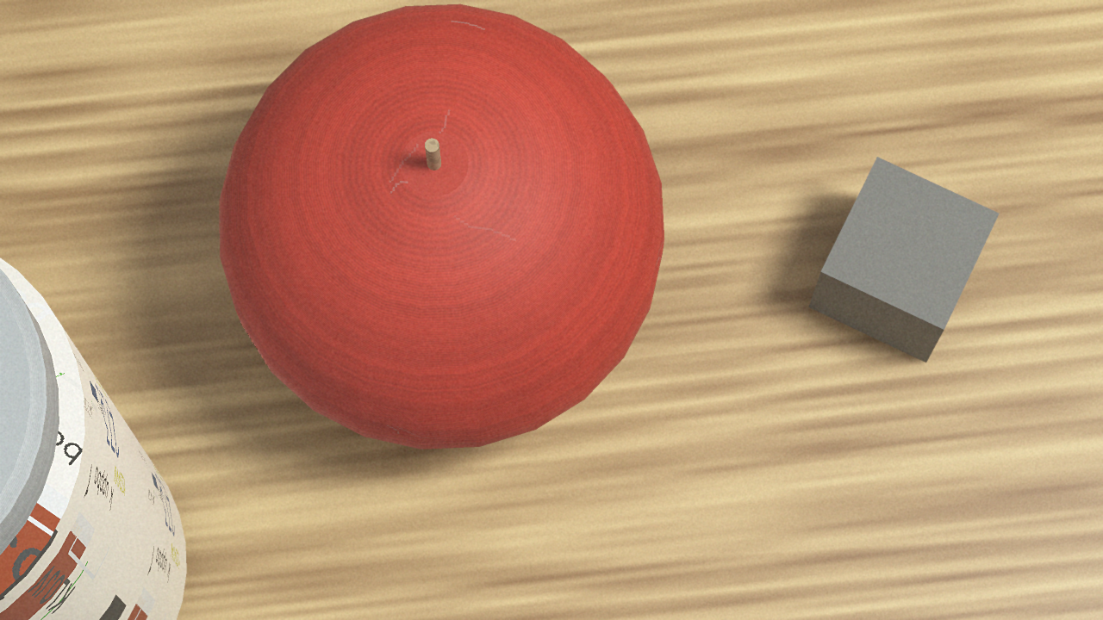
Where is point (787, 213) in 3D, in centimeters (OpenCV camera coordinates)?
(4.8, -2.0, 56.7)

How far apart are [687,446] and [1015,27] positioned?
0.113 m

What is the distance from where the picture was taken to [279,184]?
496mm

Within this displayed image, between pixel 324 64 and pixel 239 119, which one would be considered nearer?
pixel 324 64

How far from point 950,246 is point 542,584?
0.340ft

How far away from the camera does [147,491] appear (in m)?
0.491

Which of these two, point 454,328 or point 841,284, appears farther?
point 841,284

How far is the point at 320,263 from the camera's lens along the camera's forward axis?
1.609ft

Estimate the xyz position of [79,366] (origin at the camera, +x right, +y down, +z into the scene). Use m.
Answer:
(-0.073, 0.009, 0.428)

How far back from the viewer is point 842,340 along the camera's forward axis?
22.05 inches

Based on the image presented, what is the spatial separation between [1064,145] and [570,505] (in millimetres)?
126

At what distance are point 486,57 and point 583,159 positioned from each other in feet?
0.085

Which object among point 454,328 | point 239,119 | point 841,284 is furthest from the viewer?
point 239,119

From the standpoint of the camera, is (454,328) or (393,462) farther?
(393,462)

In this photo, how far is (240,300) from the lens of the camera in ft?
1.675

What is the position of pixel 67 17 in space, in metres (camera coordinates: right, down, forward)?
(-0.101, -0.061, 0.578)

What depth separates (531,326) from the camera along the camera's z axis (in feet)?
1.617

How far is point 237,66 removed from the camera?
1.887ft

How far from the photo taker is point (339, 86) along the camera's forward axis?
498 mm

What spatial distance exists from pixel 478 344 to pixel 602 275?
26mm

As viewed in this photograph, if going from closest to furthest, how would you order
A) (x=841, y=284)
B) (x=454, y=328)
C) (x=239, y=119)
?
1. (x=454, y=328)
2. (x=841, y=284)
3. (x=239, y=119)

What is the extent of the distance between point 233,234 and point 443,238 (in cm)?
4.4

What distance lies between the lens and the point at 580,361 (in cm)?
50.4
